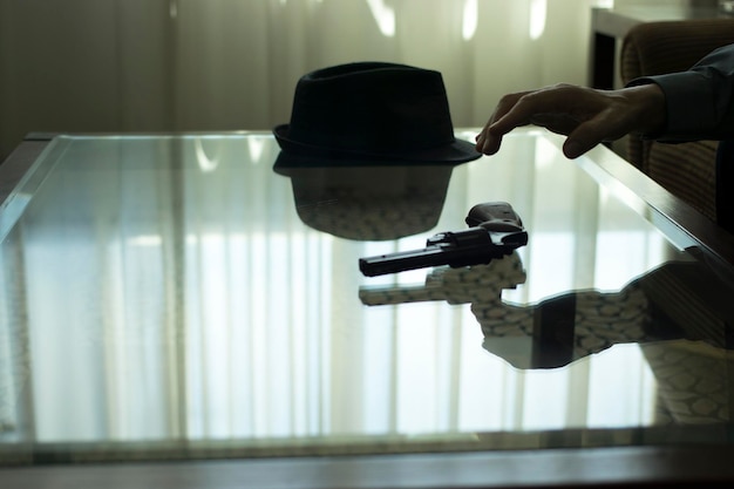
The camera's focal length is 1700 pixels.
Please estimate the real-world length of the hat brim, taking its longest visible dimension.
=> approximately 0.9 ft
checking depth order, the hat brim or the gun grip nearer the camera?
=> the gun grip
